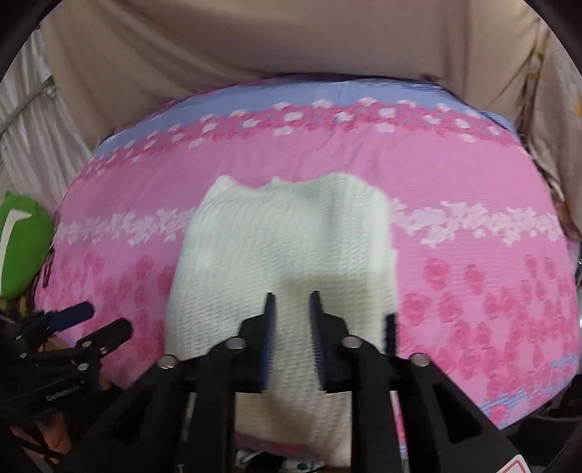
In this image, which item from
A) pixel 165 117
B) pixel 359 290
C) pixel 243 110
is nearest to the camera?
pixel 359 290

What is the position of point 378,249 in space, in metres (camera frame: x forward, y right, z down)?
(0.162, 0.064, 0.004)

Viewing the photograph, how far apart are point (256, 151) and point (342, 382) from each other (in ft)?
1.202

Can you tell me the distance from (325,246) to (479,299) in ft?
0.677

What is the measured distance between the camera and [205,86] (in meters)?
0.583

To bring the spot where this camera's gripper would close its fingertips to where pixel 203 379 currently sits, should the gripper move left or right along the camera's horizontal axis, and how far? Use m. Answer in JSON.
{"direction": "left", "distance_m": 0.029}

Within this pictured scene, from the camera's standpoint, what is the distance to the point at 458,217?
244mm

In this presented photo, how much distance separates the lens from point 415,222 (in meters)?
0.251

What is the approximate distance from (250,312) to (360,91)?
522mm

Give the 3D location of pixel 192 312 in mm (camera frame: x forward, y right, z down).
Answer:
(159, -79, 54)

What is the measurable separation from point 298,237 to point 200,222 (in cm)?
9.9

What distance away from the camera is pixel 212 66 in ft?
1.615

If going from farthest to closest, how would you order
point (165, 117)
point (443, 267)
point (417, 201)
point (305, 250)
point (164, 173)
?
1. point (165, 117)
2. point (164, 173)
3. point (417, 201)
4. point (443, 267)
5. point (305, 250)

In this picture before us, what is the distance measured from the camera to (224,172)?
34.2 centimetres

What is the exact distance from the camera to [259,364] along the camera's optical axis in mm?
71

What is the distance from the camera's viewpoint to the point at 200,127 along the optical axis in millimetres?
446

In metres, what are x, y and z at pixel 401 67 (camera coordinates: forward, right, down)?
(0.389, 0.279, -0.454)

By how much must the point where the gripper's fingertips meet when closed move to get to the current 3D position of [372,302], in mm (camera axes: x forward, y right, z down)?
(13, 53, 3)

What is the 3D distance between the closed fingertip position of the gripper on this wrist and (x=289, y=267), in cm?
4.5

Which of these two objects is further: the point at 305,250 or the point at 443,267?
the point at 443,267

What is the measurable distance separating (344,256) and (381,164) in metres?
0.216

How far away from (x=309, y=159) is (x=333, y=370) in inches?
12.28

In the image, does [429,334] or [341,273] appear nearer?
[341,273]

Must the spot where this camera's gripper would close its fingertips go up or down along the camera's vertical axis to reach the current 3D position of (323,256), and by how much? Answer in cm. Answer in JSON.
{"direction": "up", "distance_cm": 2.8}

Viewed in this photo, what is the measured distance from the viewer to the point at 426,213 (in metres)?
0.254

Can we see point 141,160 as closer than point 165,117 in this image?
Yes

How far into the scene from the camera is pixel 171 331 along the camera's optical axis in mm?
157
